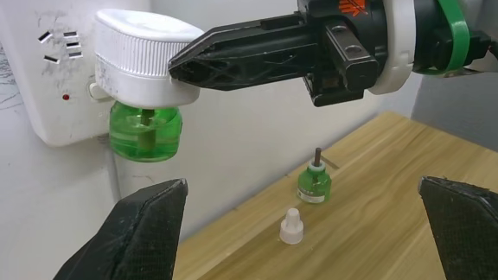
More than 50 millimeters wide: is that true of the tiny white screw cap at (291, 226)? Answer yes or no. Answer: no
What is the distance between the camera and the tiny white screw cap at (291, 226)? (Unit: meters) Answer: 0.425 meters
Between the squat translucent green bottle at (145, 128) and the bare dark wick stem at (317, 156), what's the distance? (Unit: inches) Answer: 11.6 inches
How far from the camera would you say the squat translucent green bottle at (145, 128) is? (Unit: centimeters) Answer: 20.8 centimeters
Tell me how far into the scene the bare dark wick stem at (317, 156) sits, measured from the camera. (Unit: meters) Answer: 0.470 meters
